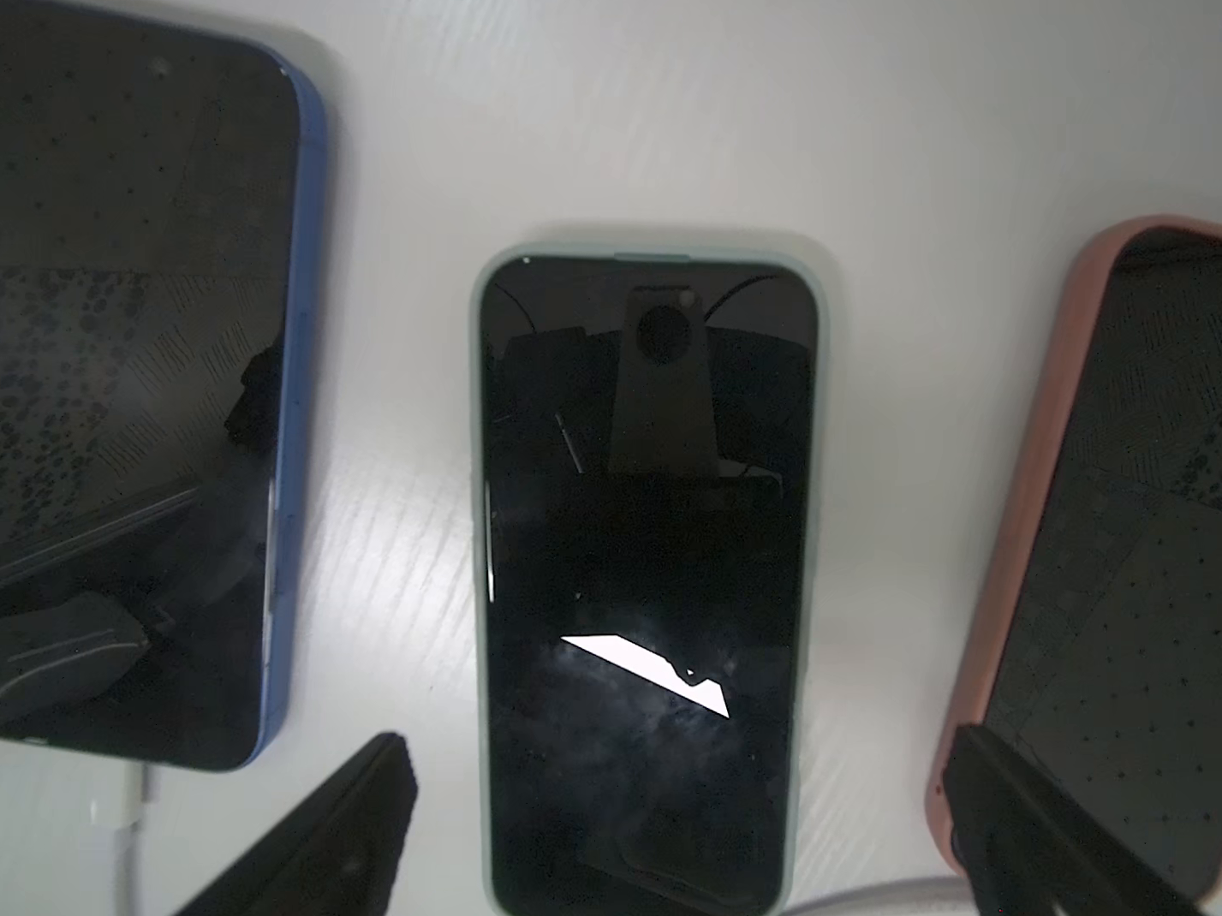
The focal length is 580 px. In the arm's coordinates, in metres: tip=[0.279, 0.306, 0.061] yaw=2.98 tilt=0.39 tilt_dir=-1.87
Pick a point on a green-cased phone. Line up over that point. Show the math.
Green-cased phone: at (644, 590)
Spot straight below the gripper: (669, 659)
Gap right in the image ≈ -0.006 m
Gap up in the image ≈ 0.015 m
Image right, in the arm's axes = (cos(yaw), sin(yaw)) = (cos(2.98), sin(2.98)) = (-0.987, 0.161)
Image up, in the arm's axes = (-sin(yaw), cos(yaw)) = (-0.161, -0.987)
Move = gap right × image right + gap up × image up = -0.006 × (-0.987, 0.161) + 0.015 × (-0.161, -0.987) = (0.004, -0.016) m
Target = tip + move = (0.279, 0.306) + (0.004, -0.016) = (0.283, 0.290) m
Length of the move = √(0.004² + (-0.016)²) = 0.016 m
Lined up before the move (within 0.02 m)? 0.016 < 0.02, so yes
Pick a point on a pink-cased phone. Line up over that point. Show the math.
Pink-cased phone: at (1195, 555)
Spot straight below the gripper: (669, 659)
Gap right in the image ≈ 0.120 m
Gap up in the image ≈ 0.023 m
Image right, in the arm's axes = (cos(yaw), sin(yaw)) = (cos(2.98), sin(2.98)) = (-0.987, 0.161)
Image up, in the arm's axes = (-sin(yaw), cos(yaw)) = (-0.161, -0.987)
Move = gap right × image right + gap up × image up = 0.120 × (-0.987, 0.161) + 0.023 × (-0.161, -0.987) = (-0.122, -0.003) m
Target = tip + move = (0.279, 0.306) + (-0.122, -0.003) = (0.157, 0.303) m
Length of the move = √((-0.122)² + (-0.003)²) = 0.122 m
Lined up before the move (within 0.02 m)? 0.122 ≥ 0.02, so no
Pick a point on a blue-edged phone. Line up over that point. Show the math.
Blue-edged phone: at (110, 378)
Spot straight below the gripper: (669, 659)
Gap right in the image ≈ -0.117 m
Gap up in the image ≈ 0.059 m
Image right, in the arm's axes = (cos(yaw), sin(yaw)) = (cos(2.98), sin(2.98)) = (-0.987, 0.161)
Image up, in the arm's axes = (-sin(yaw), cos(yaw)) = (-0.161, -0.987)
Move = gap right × image right + gap up × image up = -0.117 × (-0.987, 0.161) + 0.059 × (-0.161, -0.987) = (0.106, -0.077) m
Target = tip + move = (0.279, 0.306) + (0.106, -0.077) = (0.385, 0.229) m
Length of the move = √(0.106² + (-0.077)²) = 0.131 m
Lined up before the move (within 0.02 m)? 0.131 ≥ 0.02, so no
